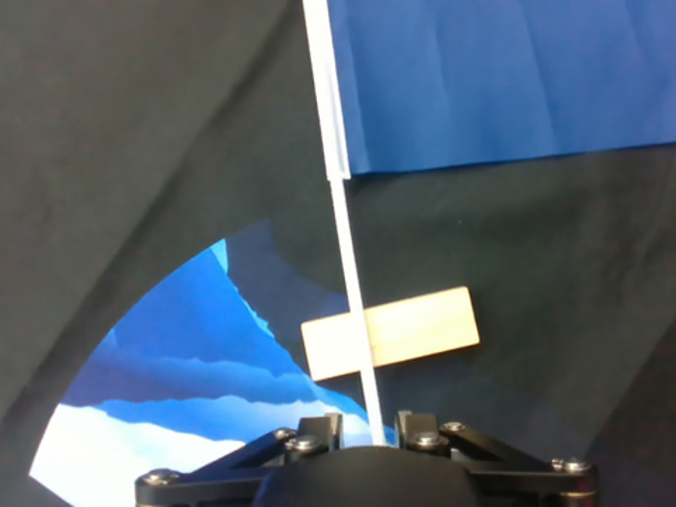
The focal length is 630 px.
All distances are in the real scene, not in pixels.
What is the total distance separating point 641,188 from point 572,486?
0.677 ft

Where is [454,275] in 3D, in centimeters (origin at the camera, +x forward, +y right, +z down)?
(28.5, 5.3, 1.0)

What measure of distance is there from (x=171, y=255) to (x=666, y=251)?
0.22 meters

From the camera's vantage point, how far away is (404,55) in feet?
0.95

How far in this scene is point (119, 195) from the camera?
29.1cm

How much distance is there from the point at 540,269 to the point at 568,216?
0.091 ft

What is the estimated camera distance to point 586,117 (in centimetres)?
28.5

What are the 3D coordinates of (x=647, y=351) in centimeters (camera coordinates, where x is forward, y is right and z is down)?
(28.0, 13.9, 4.4)

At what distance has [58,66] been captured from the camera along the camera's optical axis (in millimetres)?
294

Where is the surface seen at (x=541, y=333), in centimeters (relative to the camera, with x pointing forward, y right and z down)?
(28.3, 9.2, 3.6)

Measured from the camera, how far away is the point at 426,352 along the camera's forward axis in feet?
0.90

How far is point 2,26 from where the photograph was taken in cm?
29.6

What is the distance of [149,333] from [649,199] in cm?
23.3

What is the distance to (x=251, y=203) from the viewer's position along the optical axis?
0.29m

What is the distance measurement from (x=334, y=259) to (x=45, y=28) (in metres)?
0.17

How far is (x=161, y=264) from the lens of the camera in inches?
11.41

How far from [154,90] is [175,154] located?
0.099 ft

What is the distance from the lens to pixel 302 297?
0.29 meters
